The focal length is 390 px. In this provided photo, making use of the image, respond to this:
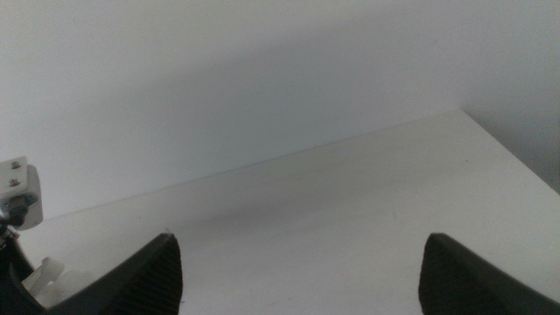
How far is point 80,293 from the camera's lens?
84 millimetres

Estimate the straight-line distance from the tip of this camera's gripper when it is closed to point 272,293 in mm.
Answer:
288

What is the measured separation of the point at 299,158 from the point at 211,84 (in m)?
0.183

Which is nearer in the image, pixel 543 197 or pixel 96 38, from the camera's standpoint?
pixel 543 197

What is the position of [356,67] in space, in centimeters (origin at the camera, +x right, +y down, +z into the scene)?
(12.4, -13.8, 59.6)

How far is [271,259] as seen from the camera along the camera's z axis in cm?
43.6

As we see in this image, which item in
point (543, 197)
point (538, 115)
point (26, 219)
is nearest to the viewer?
point (26, 219)

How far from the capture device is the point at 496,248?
1.159 ft

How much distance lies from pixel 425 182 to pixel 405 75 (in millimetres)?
197

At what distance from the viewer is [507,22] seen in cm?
56.0

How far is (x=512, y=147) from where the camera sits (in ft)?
2.150

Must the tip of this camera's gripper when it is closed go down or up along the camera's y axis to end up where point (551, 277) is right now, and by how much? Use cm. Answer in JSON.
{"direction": "down", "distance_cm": 6.0}

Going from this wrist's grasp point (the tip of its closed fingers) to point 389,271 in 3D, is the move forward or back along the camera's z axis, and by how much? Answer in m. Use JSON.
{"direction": "forward", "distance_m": 0.250}

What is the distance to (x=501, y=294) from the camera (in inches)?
3.22

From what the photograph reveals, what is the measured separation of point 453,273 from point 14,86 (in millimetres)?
691

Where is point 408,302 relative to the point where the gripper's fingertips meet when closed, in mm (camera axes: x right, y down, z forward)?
(105, 87, 213)

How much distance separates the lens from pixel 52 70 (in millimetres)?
597

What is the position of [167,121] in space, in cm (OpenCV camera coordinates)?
(-17.2, -6.2, 63.8)

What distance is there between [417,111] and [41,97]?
0.590m

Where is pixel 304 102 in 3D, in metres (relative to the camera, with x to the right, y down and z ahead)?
(0.049, -0.089, 0.623)

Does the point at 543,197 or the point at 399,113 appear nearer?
the point at 543,197

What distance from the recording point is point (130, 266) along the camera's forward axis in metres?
0.095

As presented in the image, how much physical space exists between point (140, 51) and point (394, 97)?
1.281ft

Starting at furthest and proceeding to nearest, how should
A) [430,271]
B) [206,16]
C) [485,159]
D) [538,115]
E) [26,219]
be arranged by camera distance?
[538,115] → [206,16] → [485,159] → [26,219] → [430,271]

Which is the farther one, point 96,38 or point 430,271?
point 96,38

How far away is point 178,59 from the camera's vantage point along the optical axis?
59.0 cm

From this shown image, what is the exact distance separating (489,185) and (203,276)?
1.092 ft
